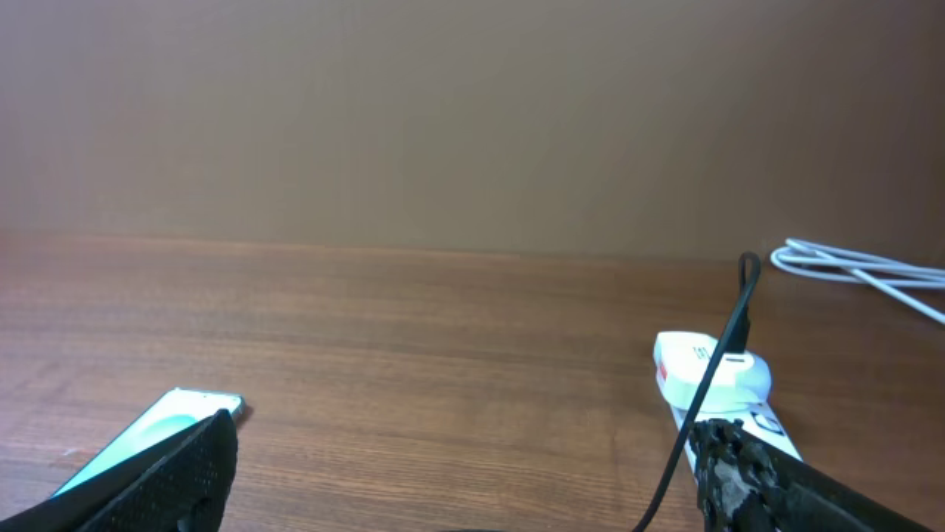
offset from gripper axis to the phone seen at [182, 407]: Left 21.8 cm and down 17.7 cm
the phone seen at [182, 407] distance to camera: 36.0 cm
